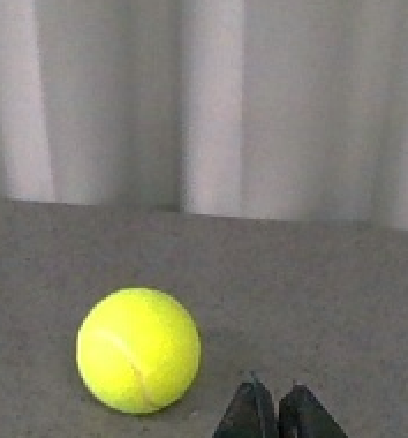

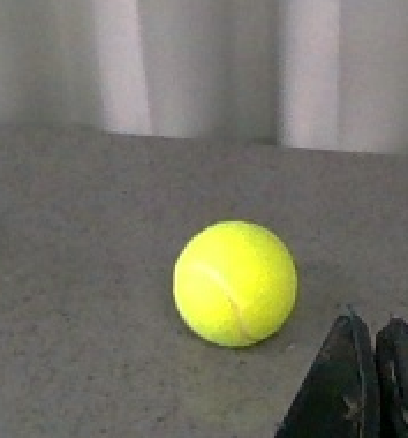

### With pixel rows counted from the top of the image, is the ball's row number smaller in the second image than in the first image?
Yes.

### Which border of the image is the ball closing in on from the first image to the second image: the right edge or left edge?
Right edge.

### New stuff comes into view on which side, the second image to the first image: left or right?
Right.

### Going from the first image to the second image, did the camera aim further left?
Yes.

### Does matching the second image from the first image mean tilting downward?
Yes.

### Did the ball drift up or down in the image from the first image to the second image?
Up.

